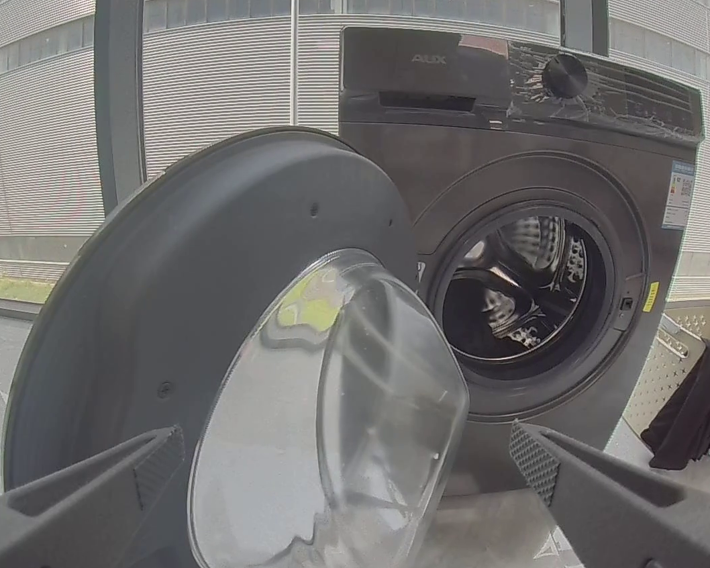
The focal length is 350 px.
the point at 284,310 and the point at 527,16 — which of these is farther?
the point at 527,16

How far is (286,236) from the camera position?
18.7 cm

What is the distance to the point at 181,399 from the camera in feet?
0.464

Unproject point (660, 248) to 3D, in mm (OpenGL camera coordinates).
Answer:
(504, 48, -465)

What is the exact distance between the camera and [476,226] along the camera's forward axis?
0.458m

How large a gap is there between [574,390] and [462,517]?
0.343 m

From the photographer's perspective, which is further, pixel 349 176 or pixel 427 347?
pixel 427 347

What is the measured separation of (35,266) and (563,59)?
6.044 ft

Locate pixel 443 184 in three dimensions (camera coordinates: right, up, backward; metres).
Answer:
(0.114, 0.127, -0.432)

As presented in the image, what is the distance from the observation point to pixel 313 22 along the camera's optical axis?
2.855 ft

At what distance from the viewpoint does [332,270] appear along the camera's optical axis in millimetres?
238

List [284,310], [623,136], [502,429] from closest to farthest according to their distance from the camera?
[284,310] < [623,136] < [502,429]

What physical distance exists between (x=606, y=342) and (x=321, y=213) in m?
0.588

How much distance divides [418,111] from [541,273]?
1.967 feet

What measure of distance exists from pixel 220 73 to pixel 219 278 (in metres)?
1.074

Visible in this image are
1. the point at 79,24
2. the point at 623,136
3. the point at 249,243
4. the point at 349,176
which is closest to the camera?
the point at 249,243

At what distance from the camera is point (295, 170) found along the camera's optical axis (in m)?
0.181

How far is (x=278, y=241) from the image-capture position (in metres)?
0.181

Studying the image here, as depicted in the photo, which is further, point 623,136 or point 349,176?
point 623,136

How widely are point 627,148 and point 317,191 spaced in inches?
19.00

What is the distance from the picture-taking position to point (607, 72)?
0.368m

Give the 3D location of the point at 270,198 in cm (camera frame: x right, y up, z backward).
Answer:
(-4.2, 4.2, -16.7)

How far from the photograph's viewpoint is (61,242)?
3.646 feet
